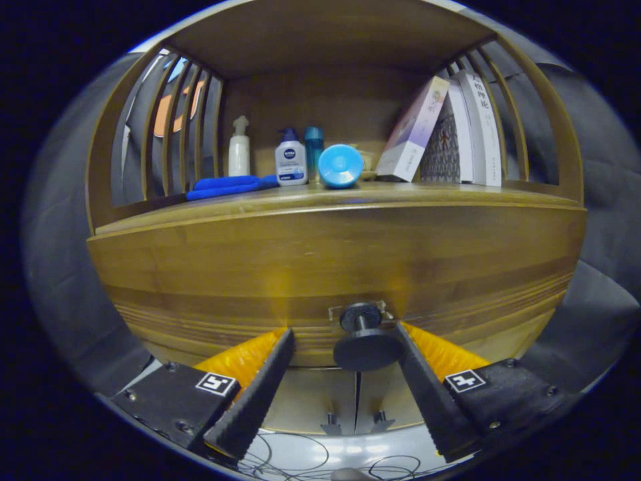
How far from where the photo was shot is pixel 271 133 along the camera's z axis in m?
0.409

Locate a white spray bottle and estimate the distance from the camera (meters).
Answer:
(239, 149), 0.380 meters

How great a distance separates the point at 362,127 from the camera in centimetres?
39.9

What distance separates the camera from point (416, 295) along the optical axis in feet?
0.418

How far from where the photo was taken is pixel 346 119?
1.294 feet

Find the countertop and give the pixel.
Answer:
(443,194)

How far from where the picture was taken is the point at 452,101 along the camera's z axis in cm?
22.9

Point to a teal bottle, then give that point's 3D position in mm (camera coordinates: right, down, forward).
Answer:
[312, 147], at (-20, -214, 395)

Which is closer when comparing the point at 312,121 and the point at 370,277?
the point at 370,277

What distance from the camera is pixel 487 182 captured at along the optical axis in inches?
9.65

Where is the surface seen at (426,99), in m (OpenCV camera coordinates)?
(0.153, -0.250, 0.224)

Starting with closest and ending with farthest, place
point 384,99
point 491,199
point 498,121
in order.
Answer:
1. point 491,199
2. point 498,121
3. point 384,99

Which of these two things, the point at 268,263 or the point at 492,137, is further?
the point at 492,137

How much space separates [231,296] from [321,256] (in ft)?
0.231

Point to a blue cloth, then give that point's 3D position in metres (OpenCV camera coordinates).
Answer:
(230, 186), at (-0.145, -0.097, 0.310)

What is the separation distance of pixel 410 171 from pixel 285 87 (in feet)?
1.259

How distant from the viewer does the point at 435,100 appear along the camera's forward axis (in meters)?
0.222

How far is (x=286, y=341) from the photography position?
4.88 inches

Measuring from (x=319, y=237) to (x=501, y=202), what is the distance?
12.4 centimetres

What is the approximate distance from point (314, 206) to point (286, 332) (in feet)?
0.316

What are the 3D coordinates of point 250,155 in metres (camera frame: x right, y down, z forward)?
(-0.161, -0.215, 0.425)
